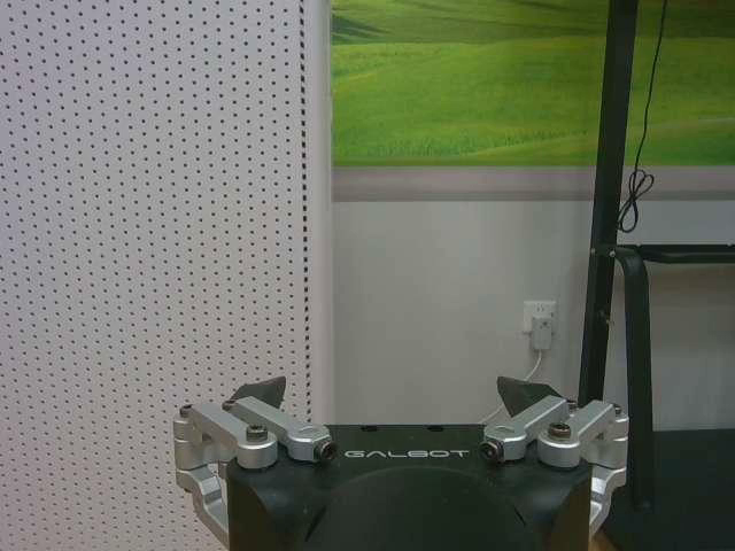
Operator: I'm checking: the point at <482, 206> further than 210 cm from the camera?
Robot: nope
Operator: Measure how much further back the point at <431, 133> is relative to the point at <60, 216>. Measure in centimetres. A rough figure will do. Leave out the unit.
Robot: 50
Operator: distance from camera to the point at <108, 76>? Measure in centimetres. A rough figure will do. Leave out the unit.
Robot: 56
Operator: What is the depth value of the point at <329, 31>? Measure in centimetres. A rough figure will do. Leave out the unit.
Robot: 59
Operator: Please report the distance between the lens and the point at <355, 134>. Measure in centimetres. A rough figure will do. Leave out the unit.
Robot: 108
